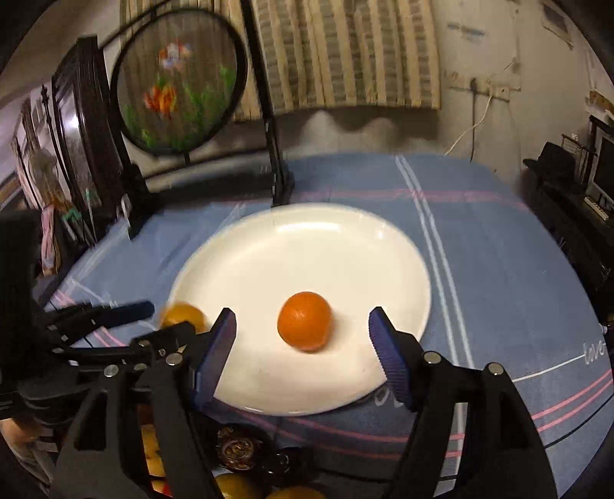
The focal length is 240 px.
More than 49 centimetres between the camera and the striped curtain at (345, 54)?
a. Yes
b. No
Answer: a. Yes
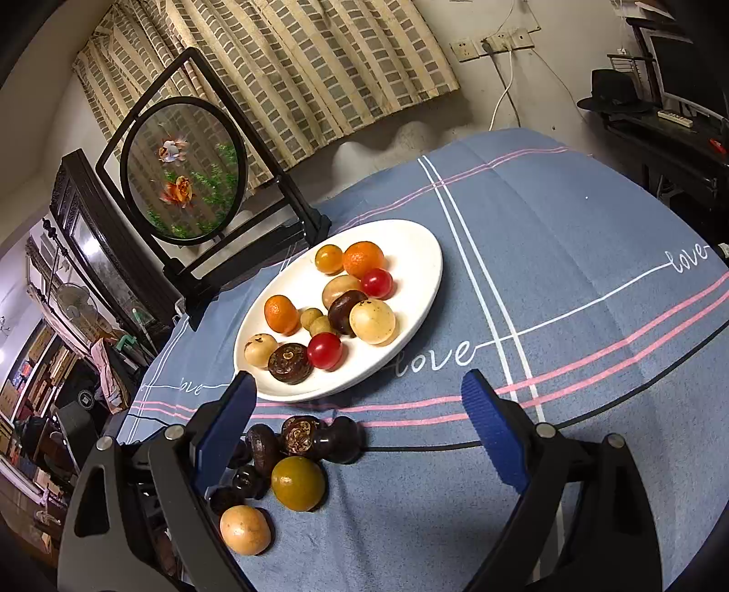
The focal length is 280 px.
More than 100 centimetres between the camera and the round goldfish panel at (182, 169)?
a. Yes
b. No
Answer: b. No
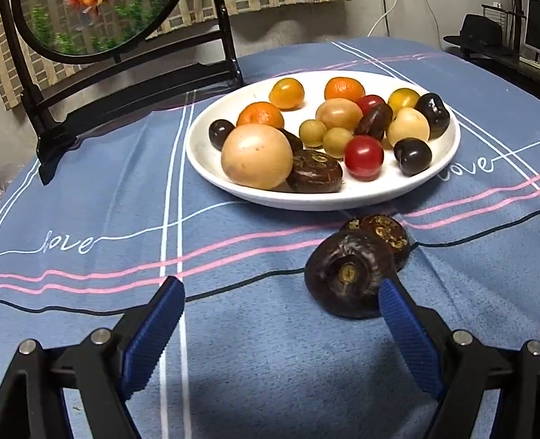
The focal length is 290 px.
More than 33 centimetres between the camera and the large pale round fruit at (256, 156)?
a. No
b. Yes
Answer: a. No
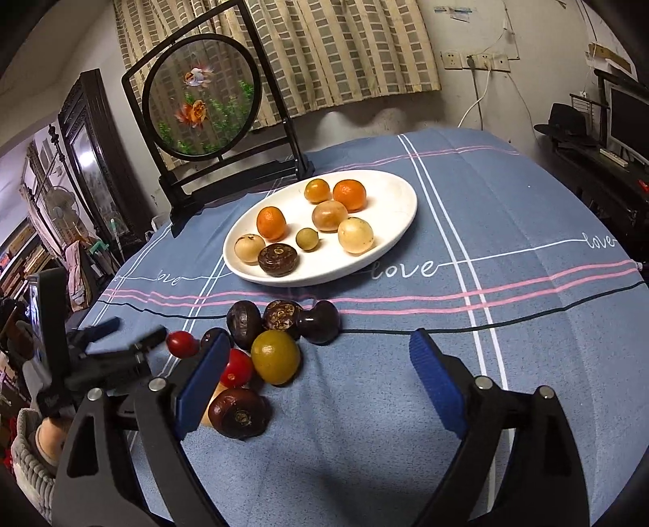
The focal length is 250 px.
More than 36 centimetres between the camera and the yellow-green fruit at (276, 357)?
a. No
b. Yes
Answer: a. No
